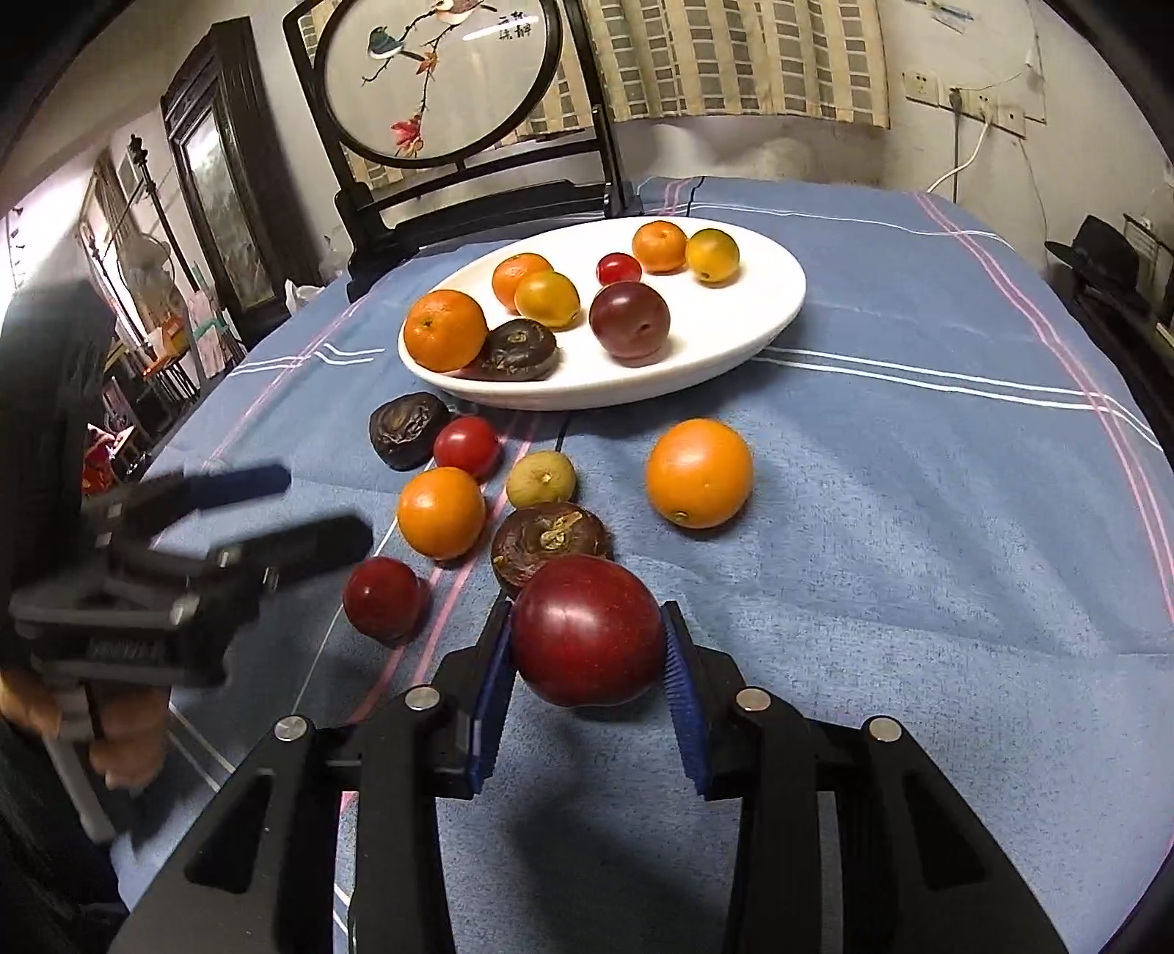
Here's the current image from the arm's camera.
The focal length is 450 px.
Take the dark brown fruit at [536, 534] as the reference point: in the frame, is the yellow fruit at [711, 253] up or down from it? up
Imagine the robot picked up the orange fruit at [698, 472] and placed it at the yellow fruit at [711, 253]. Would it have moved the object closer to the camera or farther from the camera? farther
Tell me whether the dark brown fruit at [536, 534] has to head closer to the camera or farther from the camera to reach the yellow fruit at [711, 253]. farther
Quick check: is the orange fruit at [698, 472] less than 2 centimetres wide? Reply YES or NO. NO
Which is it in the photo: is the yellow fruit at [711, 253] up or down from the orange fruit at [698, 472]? up
